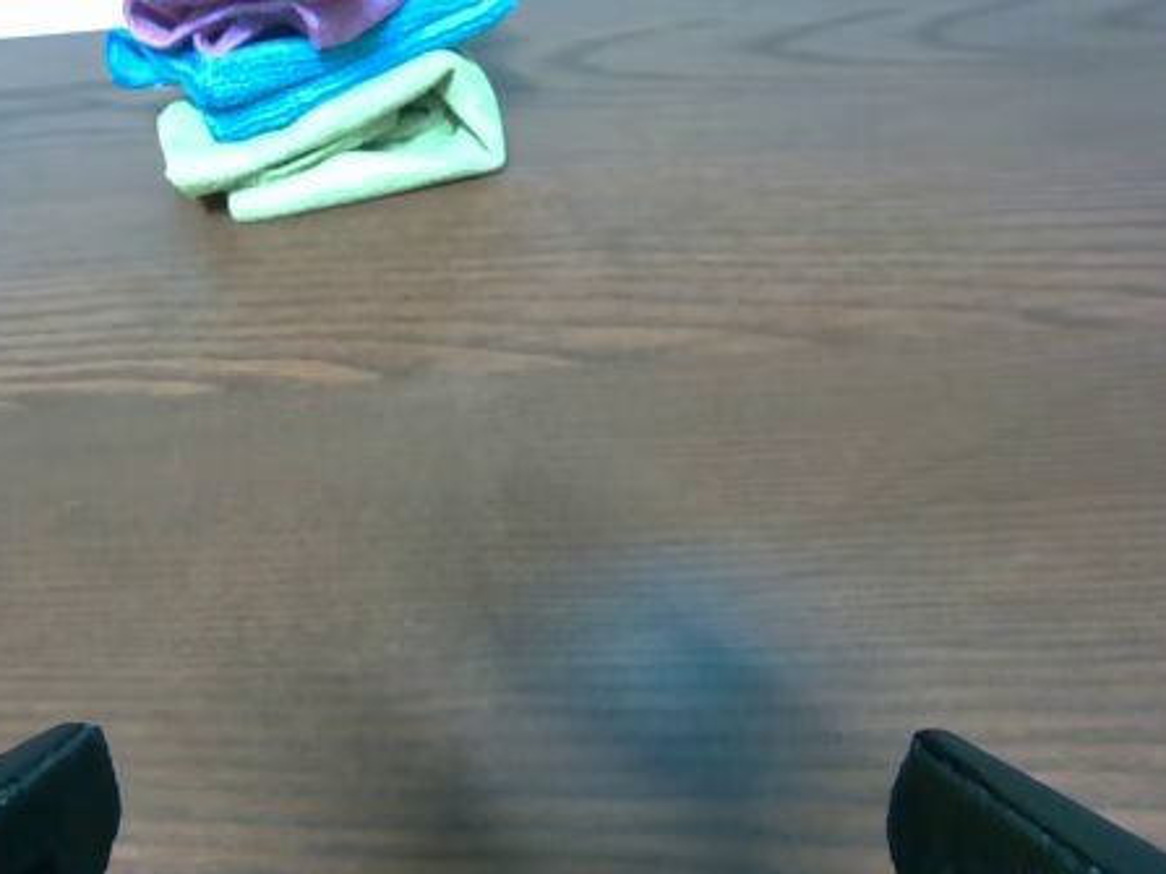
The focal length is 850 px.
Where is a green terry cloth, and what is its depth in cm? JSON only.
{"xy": [403, 134], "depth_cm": 39.1}
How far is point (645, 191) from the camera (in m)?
0.385
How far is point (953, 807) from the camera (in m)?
0.083
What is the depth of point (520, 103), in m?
0.448
